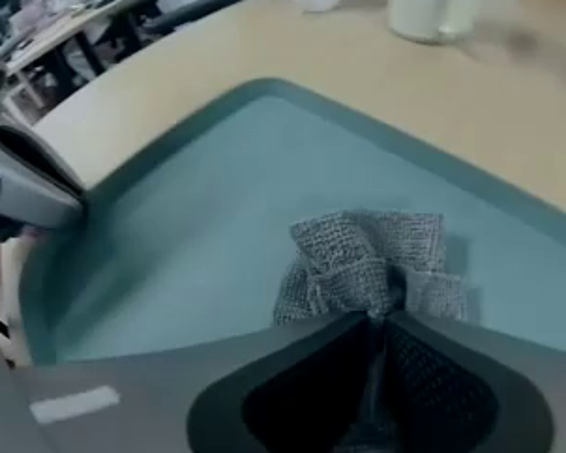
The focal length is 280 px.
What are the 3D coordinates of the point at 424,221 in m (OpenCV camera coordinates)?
(0.060, -0.001, 0.111)

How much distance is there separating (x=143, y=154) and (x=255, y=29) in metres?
0.24

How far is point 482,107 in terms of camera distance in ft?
0.52

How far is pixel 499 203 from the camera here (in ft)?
0.39

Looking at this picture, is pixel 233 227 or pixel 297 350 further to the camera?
pixel 233 227

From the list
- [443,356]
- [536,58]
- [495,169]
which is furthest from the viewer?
[536,58]

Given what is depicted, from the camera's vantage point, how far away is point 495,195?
0.12m

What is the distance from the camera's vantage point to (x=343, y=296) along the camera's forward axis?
0.378 ft

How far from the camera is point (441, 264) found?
108 mm

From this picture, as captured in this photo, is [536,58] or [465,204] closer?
[465,204]

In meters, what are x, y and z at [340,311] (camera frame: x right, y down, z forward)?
(0.021, 0.034, 0.112)

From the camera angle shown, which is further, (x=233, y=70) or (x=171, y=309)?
(x=233, y=70)

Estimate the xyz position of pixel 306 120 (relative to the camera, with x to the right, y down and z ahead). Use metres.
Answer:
(0.014, -0.076, 0.198)

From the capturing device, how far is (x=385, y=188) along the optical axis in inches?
5.88

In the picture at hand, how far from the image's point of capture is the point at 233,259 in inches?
6.24

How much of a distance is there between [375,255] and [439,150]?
2.94 inches

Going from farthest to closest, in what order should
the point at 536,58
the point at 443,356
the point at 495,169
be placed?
1. the point at 536,58
2. the point at 495,169
3. the point at 443,356

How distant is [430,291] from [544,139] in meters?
0.14

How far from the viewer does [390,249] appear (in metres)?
0.11

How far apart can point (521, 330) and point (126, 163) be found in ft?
0.86

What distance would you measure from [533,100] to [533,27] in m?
0.18

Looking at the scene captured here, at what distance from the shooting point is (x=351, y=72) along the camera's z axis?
22.1cm

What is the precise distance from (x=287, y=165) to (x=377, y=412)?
0.14 meters
